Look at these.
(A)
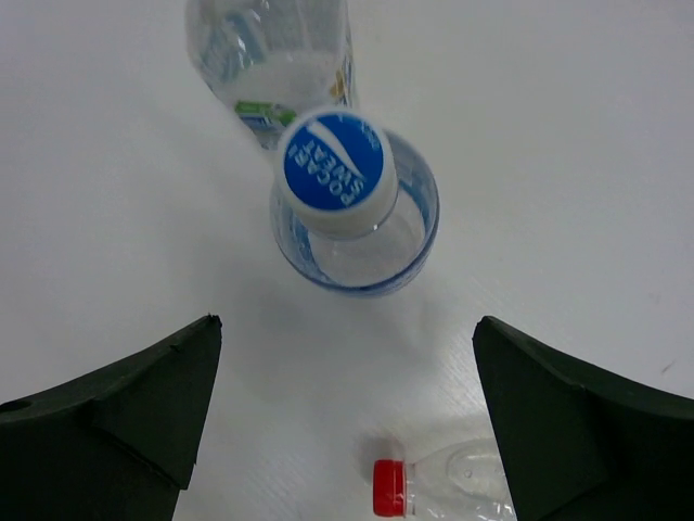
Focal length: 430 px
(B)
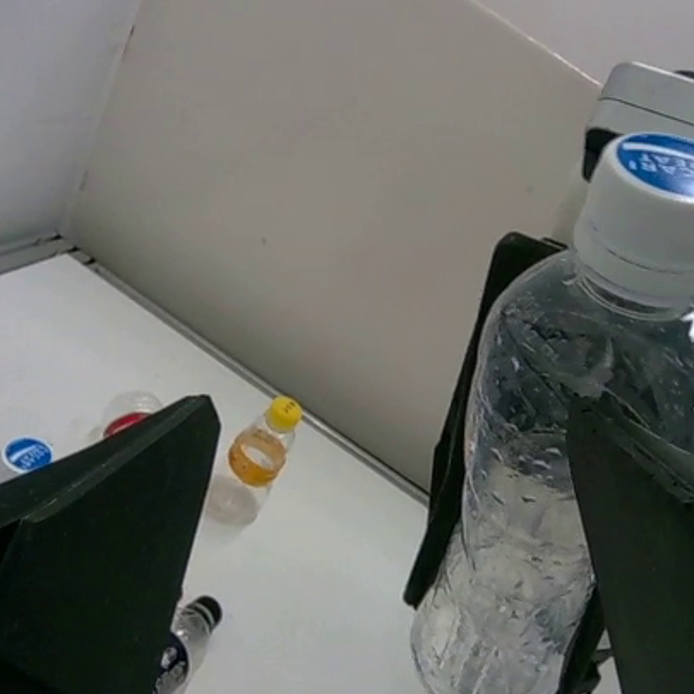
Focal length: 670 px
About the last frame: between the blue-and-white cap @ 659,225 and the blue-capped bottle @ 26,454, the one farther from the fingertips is the blue-capped bottle.
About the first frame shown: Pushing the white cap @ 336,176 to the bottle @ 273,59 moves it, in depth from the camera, farther
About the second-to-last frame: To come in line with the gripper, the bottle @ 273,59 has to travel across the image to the right.
